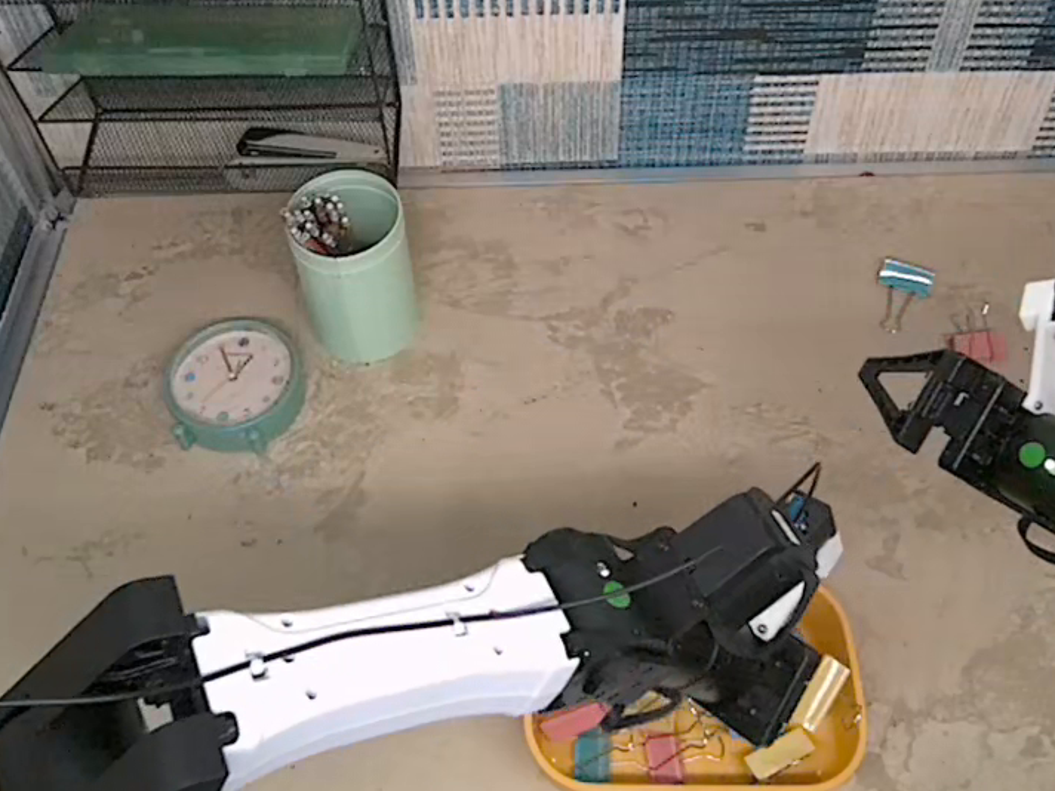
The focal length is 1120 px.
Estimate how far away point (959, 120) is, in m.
1.23
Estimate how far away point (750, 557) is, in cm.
59.2
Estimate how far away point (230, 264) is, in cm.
116.3
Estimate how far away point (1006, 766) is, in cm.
84.3
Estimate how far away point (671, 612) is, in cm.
60.3
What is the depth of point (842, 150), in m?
1.26
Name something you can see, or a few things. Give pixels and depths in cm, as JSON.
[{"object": "black wire shelf rack", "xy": [169, 30], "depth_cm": 100.2}, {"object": "green pen cup", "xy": [347, 228], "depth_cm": 96.8}, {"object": "green round clock", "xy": [234, 384], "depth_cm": 103.0}]
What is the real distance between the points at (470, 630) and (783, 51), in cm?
80.6
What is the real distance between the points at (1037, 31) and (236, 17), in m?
0.80
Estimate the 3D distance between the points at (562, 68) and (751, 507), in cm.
66.3
